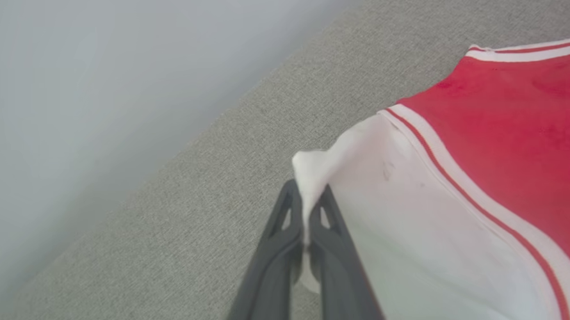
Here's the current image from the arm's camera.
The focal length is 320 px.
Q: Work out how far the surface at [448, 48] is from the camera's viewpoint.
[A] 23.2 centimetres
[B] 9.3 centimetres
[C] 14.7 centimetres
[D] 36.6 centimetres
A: A
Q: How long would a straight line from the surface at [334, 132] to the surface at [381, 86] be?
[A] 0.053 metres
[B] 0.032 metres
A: A
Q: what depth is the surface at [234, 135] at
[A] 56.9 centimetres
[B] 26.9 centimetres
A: B
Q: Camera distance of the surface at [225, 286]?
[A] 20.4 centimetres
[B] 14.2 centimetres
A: A
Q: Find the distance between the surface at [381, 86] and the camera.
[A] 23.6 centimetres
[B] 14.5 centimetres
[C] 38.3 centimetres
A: A
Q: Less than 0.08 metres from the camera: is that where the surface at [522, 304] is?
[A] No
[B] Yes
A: A
